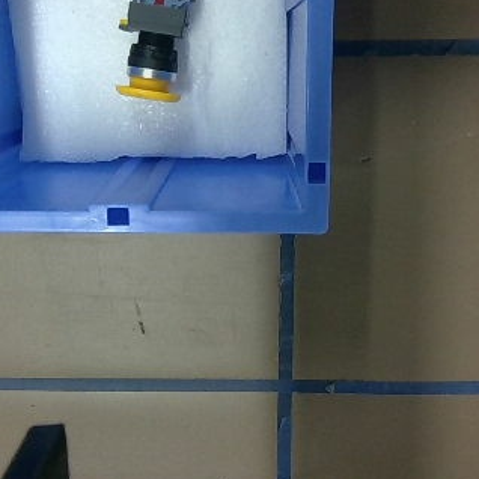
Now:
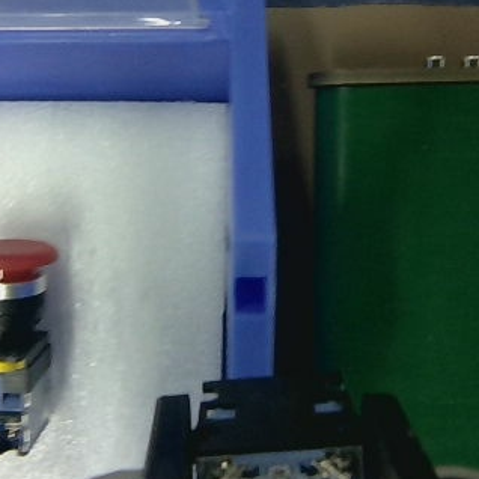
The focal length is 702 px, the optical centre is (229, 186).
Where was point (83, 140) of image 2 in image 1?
out of view
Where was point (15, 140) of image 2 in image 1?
out of view
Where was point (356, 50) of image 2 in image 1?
out of view
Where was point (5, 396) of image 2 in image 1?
out of view
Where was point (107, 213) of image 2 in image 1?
out of view
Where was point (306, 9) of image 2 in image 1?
out of view
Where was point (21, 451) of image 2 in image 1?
out of view
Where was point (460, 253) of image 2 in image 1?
out of view
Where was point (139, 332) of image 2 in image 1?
out of view
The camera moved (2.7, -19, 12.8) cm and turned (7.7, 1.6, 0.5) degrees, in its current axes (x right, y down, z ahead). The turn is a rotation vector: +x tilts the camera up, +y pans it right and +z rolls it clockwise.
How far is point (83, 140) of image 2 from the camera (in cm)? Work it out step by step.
In image 1: out of view, so can't triangulate
Depth by eye ~ 30.9 cm
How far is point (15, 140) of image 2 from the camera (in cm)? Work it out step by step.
In image 1: out of view, so can't triangulate
Depth by eye ~ 30.9 cm
